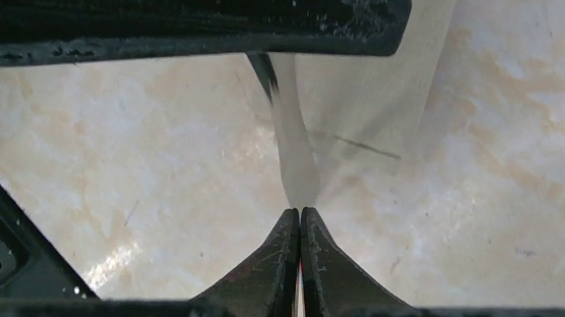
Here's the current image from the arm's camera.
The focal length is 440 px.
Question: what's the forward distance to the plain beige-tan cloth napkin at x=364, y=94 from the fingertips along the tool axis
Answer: Looks like 0.081 m.

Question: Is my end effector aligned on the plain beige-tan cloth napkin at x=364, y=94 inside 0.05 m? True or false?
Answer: True.

